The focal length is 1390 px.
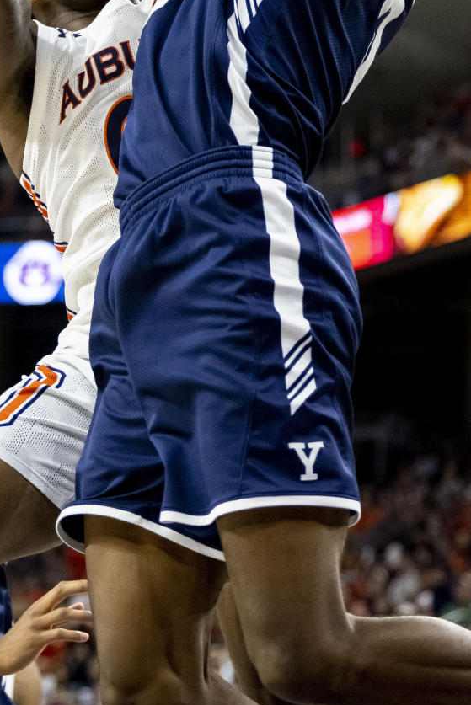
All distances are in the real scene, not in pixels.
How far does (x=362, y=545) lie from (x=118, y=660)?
47.3 feet

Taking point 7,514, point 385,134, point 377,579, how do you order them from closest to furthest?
point 7,514
point 377,579
point 385,134

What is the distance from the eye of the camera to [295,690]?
244cm

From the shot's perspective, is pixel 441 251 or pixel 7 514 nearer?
pixel 7 514

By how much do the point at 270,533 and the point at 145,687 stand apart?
1.40ft

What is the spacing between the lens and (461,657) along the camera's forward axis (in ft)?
8.24

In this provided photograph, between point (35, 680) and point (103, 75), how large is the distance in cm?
205

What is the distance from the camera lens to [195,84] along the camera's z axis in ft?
8.74

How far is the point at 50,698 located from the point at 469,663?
37.0 feet

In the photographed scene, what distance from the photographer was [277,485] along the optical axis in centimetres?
242

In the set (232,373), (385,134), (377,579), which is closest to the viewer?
(232,373)

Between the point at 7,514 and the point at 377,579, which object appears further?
the point at 377,579

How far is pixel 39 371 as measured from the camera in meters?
3.31

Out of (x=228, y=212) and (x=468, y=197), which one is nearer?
(x=228, y=212)

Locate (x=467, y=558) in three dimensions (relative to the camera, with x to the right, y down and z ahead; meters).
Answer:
(2.32, 2.06, 14.11)

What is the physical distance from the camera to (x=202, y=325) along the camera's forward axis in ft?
8.27

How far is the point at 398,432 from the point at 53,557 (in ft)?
17.0

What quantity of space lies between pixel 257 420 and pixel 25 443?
0.81m

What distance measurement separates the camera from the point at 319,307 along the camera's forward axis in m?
2.55

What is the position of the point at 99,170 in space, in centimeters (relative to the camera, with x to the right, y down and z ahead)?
(-33, -45, 338)

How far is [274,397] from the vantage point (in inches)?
96.7

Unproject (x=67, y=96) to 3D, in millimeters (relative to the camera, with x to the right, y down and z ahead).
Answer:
(-414, -632, 3387)

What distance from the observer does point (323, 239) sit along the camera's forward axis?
261 centimetres
